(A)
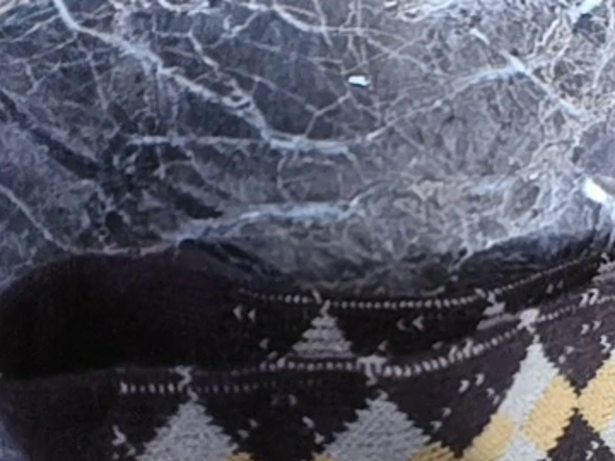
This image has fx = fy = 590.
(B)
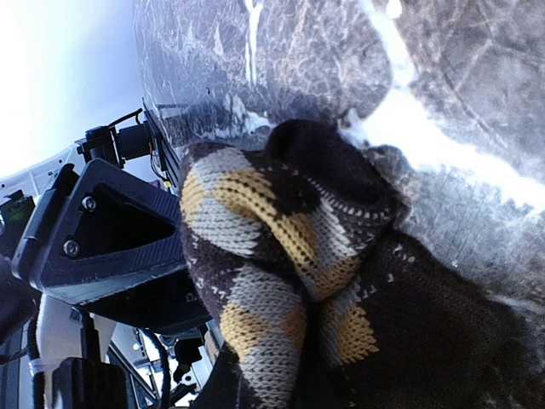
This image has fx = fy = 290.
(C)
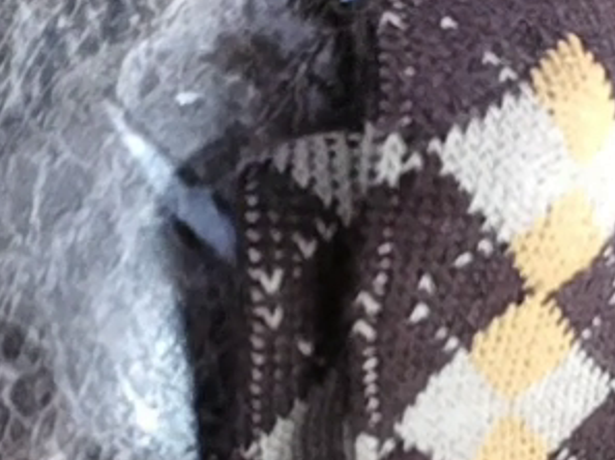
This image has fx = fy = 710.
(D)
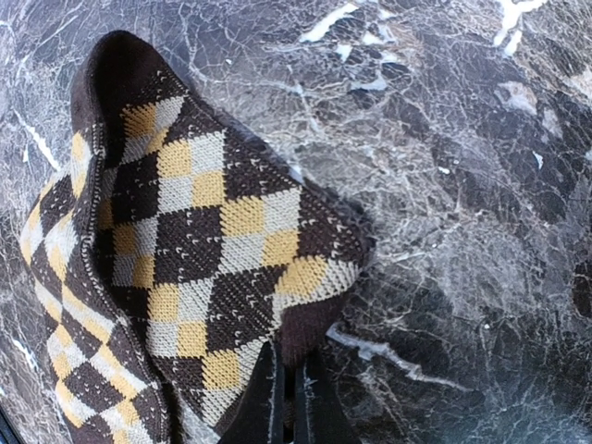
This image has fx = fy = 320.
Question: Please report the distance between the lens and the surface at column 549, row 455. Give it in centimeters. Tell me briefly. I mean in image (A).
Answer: Approximately 9.9 cm.

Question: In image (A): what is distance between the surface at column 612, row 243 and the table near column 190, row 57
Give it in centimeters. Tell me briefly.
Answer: ~9.0 cm

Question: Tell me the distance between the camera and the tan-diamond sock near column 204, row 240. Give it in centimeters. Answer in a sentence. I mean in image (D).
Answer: It's roughly 9.9 cm from the lens.

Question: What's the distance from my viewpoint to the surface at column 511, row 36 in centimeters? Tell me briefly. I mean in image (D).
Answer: Depth: 8.3 cm.

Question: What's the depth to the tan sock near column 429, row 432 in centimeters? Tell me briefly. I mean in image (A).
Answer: Maybe 8.4 cm.

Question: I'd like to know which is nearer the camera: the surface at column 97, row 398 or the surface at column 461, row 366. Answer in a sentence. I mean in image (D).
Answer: I'd say the surface at column 461, row 366.

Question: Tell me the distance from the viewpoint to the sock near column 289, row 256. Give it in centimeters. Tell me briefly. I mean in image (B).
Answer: Around 6.6 cm.

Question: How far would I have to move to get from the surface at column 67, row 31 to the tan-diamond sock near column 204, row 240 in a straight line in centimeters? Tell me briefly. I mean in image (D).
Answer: Close to 17.5 cm.

